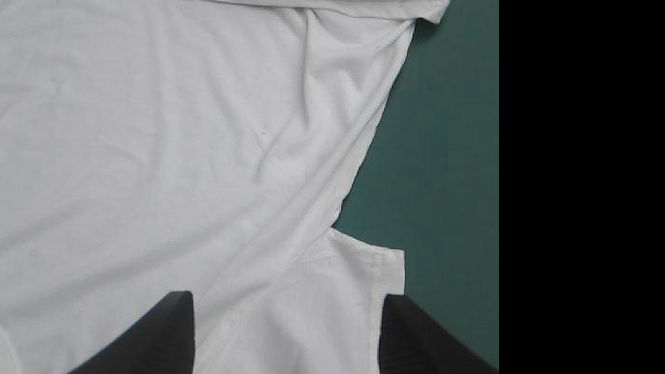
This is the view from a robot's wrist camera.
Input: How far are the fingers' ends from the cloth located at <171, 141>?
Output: 30.9 centimeters.
